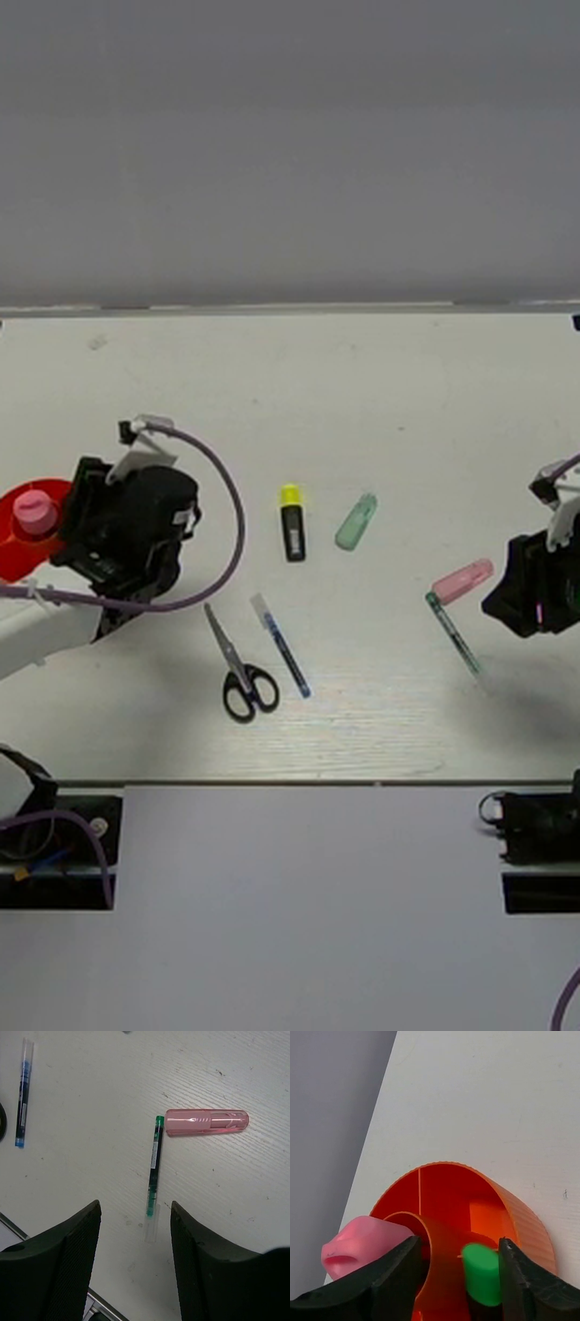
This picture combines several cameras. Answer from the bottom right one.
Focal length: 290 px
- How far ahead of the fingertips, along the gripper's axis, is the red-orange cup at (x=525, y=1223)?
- 0.034 m
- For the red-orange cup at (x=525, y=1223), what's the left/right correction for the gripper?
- 0.043 m to the right
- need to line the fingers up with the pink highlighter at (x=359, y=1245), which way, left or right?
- Left
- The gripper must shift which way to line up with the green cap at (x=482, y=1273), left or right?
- Right
